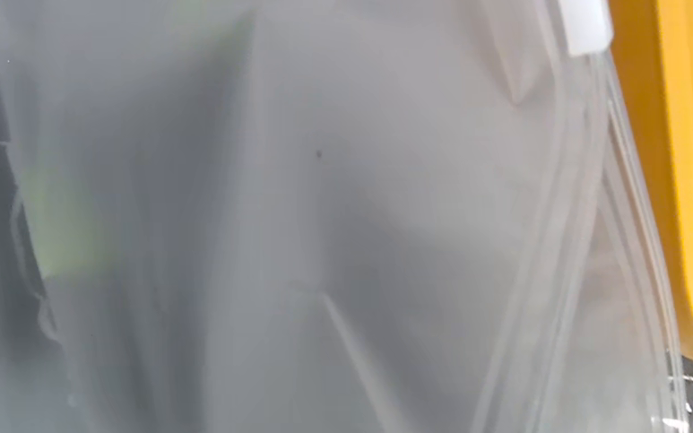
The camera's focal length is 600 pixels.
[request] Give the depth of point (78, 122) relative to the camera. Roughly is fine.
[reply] Point (78, 122) lies at roughly 8 inches from the camera.
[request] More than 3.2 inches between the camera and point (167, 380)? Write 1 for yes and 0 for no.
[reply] 1
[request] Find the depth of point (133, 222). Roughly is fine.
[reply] Point (133, 222) sits 8 inches from the camera.
